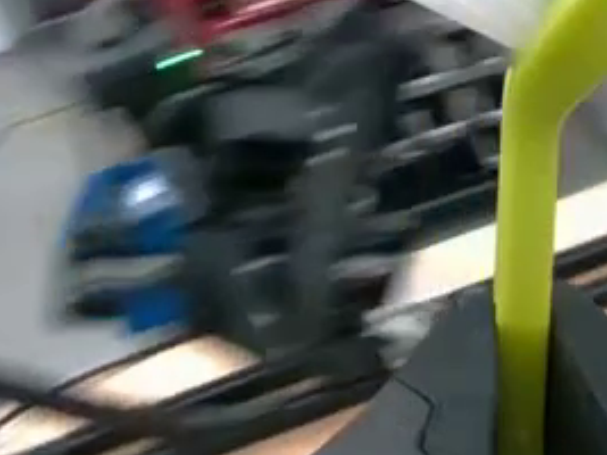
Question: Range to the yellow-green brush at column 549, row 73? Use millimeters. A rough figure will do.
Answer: 79

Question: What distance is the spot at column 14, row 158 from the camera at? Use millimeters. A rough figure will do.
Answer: 4258

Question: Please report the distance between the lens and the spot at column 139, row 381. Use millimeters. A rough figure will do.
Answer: 729

